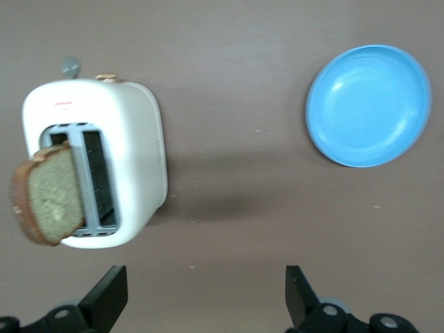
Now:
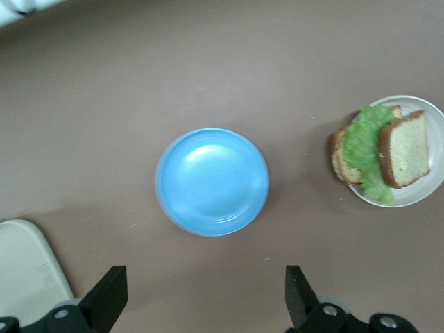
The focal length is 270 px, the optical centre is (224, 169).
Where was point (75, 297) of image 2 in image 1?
[166, 190]
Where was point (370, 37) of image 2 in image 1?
out of view
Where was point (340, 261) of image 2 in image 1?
out of view
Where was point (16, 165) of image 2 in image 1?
[154, 23]
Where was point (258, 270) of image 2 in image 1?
[365, 215]
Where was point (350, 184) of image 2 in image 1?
out of view
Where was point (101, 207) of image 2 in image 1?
[232, 100]
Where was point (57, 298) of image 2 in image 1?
[161, 182]
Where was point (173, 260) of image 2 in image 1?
[284, 180]
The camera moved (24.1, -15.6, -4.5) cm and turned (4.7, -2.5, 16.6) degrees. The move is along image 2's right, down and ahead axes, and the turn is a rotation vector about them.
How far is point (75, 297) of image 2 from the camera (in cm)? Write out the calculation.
Same point in image 1: (166, 190)
Lens distortion: small
With the camera's turn undone = (166, 190) rotated by (-4.7, 2.5, -16.6) degrees = (189, 226)
Shift in x = 189 − 75 = 114 px
Pixels from centre = 189 − 224 = -35 px
Depth = (focal length × move right − pixels from centre × move ahead) / shift = (270 × 24.1 − (-35) × (-4.5)) / 114 = (6507 − 157.5) / 114 = 6349.5 / 114 = 55.7 cm
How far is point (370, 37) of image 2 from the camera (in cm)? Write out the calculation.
Same point in image 1: out of view, so can't triangulate
Depth by eye ≈ 45.9 cm
